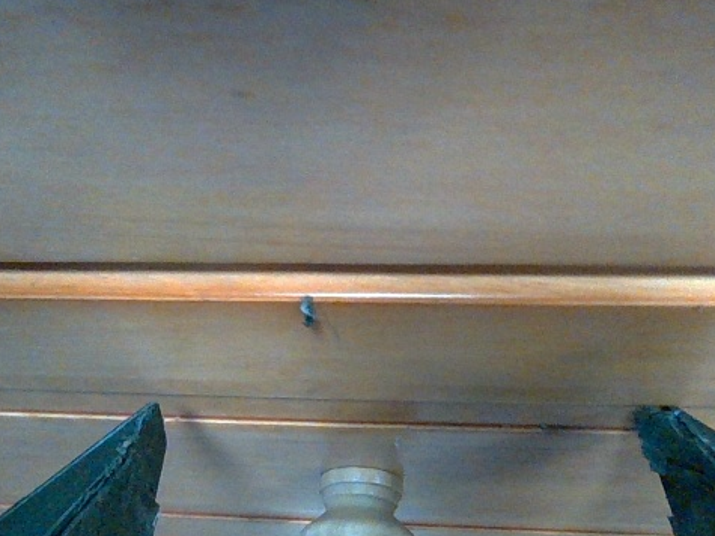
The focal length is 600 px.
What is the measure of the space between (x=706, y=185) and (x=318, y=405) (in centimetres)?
6.4

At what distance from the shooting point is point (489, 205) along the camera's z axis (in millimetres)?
65

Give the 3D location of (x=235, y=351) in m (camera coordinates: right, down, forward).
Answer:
(-0.018, 0.012, 0.086)

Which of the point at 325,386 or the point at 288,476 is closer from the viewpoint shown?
the point at 325,386

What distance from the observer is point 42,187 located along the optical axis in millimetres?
67

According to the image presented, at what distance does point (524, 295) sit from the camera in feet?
0.241

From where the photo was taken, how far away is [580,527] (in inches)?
5.42

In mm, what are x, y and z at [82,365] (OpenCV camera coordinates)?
(-43, 15, 93)

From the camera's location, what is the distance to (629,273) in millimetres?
72

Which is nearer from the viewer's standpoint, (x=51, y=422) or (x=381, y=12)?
(x=381, y=12)

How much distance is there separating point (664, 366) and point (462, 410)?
30 millimetres

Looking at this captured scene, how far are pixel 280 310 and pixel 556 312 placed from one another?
0.035 metres

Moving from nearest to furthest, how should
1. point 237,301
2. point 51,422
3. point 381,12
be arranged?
point 381,12 → point 237,301 → point 51,422

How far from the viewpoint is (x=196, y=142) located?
0.062 meters

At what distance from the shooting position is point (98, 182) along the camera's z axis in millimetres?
66

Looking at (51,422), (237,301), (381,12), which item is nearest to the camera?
(381,12)

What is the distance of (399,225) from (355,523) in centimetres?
6.9

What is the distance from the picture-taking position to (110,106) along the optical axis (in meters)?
0.059

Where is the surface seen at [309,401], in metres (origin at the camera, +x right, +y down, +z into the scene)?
(-0.008, 0.022, 0.098)

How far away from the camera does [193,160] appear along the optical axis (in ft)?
0.207

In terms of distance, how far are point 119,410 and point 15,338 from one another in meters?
0.025

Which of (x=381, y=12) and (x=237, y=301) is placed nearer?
(x=381, y=12)
